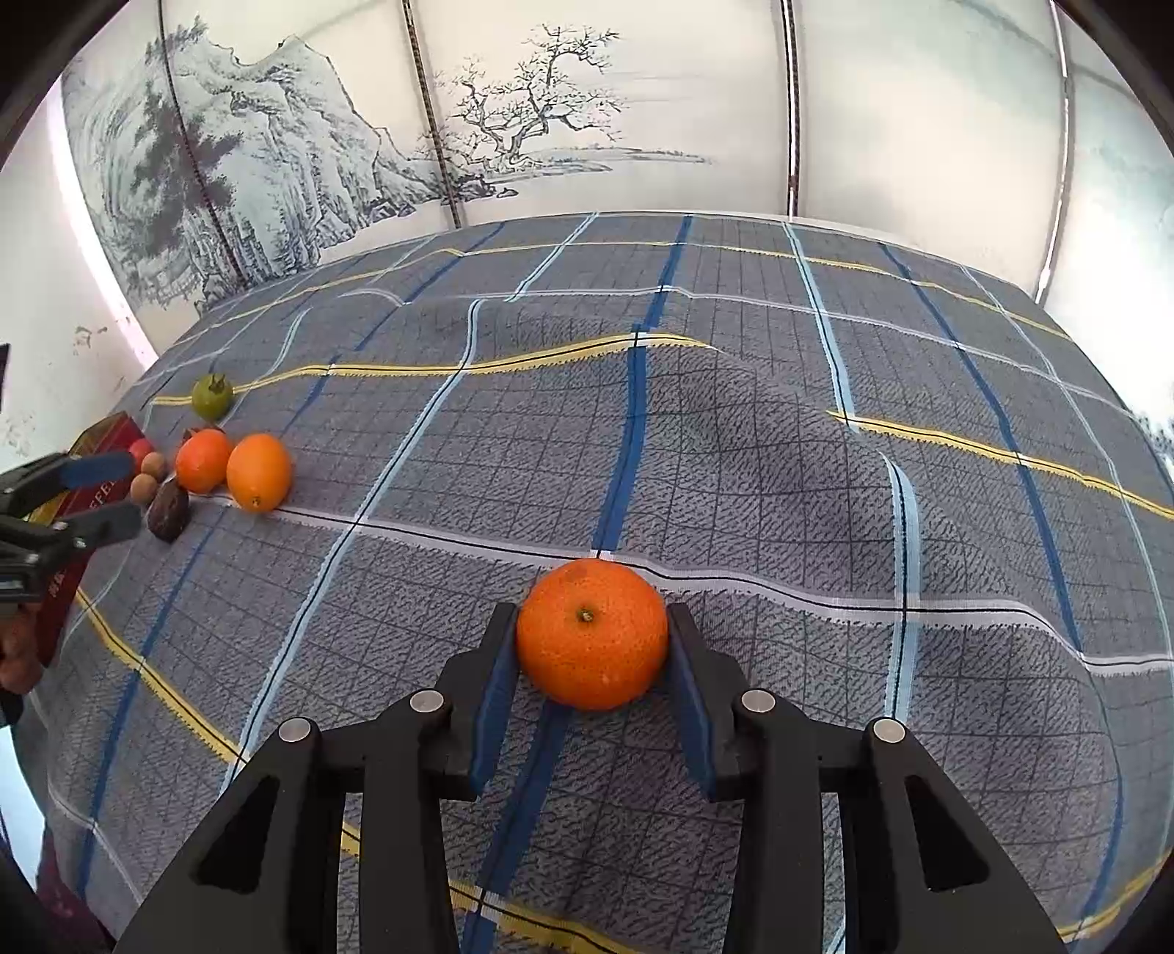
[request] Need depth of the orange @ (593, 627) from the camera.
A. 100 mm
B. 186 mm
[reply] A. 100 mm
[request] What's the grasp width for the orange @ (593, 627)?
A. 26 mm
B. 18 mm
C. 37 mm
[reply] C. 37 mm
[request] Work out how far the green fruit @ (213, 392) is from the camera's viewpoint.
A. 139 mm
B. 77 mm
C. 43 mm
D. 250 mm
[reply] D. 250 mm
